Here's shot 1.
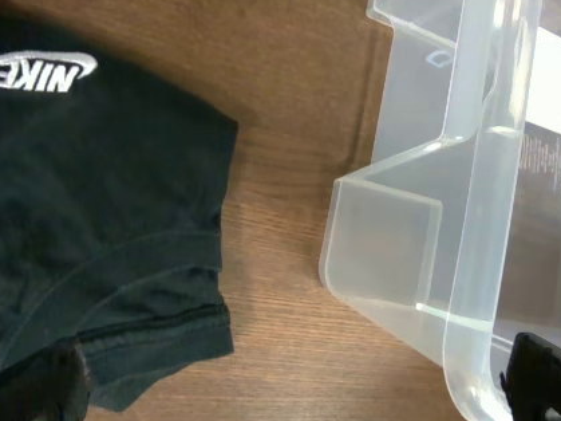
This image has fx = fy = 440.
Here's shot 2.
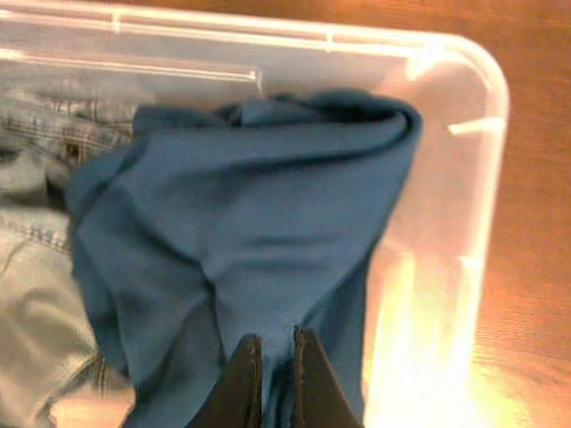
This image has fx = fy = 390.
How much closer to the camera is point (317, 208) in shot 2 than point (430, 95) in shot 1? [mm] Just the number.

70

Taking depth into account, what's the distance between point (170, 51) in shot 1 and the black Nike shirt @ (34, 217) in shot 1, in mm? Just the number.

106

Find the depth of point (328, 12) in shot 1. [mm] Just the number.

255

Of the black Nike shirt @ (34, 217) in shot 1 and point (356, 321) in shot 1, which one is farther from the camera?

point (356, 321) in shot 1

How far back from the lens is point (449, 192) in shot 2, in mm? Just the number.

186

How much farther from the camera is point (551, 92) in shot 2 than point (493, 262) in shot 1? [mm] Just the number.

185

